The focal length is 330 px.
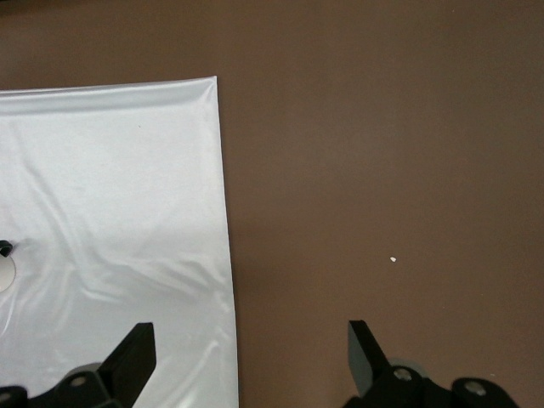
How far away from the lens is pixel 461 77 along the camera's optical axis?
58.5cm

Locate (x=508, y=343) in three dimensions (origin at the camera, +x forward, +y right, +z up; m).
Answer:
(0.616, 0.443, -0.262)

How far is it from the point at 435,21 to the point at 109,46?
0.590 metres

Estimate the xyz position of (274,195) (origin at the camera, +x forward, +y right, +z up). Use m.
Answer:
(0.607, 0.001, 0.017)

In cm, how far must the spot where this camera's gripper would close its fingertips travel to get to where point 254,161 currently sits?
46.2

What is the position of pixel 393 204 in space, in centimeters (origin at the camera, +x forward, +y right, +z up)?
(60.3, 21.8, 0.2)

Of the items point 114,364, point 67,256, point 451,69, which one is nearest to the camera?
point 114,364

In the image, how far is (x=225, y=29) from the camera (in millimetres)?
589

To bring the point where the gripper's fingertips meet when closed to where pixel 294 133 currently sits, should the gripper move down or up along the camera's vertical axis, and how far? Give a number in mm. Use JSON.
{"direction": "up", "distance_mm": 190}

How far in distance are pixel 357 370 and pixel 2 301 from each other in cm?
76.0

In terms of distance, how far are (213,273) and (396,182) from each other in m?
0.378

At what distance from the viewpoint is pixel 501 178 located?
0.595m

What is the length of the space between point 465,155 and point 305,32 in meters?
0.364

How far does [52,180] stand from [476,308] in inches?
32.82

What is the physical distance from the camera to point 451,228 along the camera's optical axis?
0.604m

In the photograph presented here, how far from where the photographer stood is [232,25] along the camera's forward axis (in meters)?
0.588

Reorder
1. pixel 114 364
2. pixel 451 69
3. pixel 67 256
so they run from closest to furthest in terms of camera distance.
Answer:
pixel 114 364 → pixel 451 69 → pixel 67 256

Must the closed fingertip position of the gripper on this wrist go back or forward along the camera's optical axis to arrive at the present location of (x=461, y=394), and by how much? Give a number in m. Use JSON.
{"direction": "back", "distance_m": 0.071}

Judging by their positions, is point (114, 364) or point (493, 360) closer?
point (114, 364)

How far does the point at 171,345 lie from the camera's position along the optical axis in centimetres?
63.0

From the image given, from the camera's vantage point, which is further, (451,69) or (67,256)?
(67,256)

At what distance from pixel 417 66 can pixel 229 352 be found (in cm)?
63.3

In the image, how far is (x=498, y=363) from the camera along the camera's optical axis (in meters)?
0.619

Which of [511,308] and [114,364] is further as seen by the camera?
[511,308]

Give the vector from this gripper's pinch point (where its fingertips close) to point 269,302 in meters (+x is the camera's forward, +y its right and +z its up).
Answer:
(0.457, 0.001, -0.123)

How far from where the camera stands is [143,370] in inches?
5.33

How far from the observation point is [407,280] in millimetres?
612
